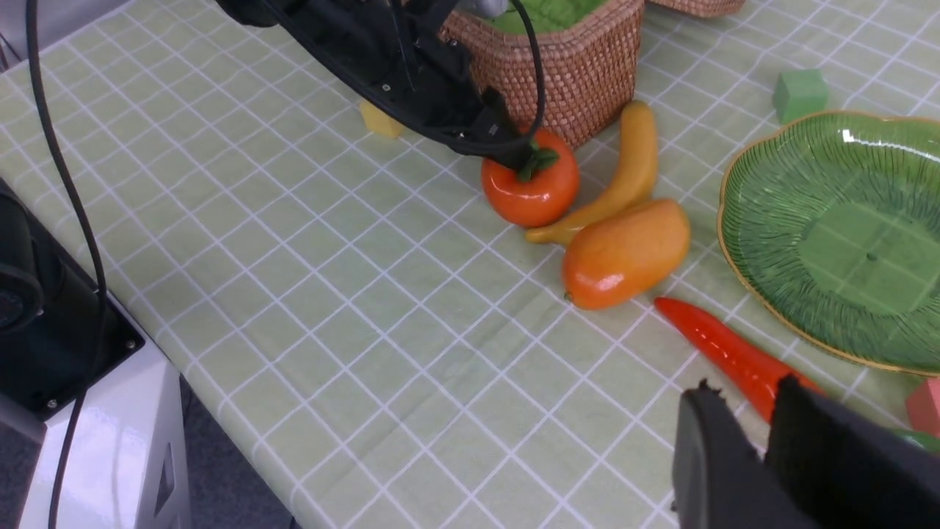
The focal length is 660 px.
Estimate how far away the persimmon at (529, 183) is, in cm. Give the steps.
Real size ≈ 8.0 cm
Edge pixels: (490, 205), (575, 160)
Size in the image = sqrt((575 - 490)^2 + (205 - 160)^2) = 96 px
Depth = focal length * real size / size in the image = 660 * 8.0 / 96 = 55.0 cm
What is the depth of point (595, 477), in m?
0.461
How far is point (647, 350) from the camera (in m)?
0.512
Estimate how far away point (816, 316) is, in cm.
50.8
